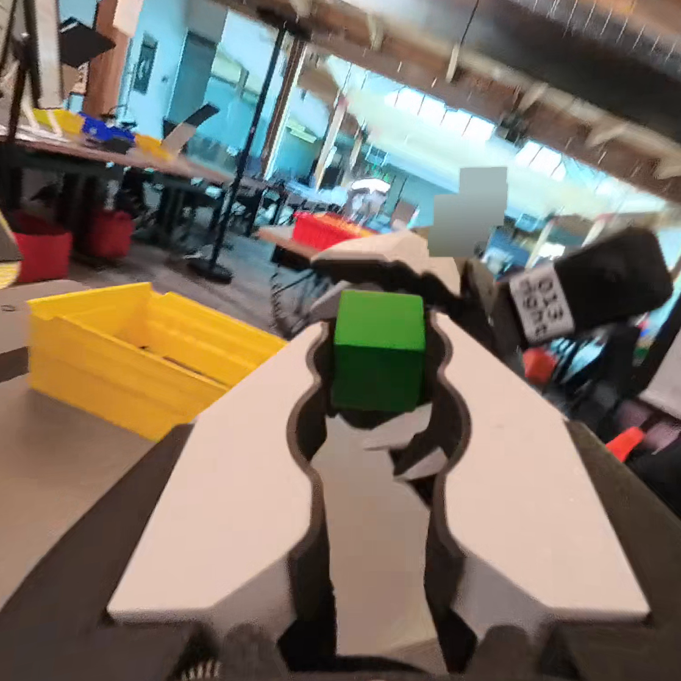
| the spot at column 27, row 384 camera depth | 58.2cm |
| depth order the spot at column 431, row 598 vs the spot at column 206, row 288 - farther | the spot at column 206, row 288 |
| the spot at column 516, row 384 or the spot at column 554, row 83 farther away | the spot at column 554, row 83 |
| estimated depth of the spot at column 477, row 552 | 6.6cm |
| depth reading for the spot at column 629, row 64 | 379.3cm |
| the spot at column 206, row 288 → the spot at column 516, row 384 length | 385.0cm |
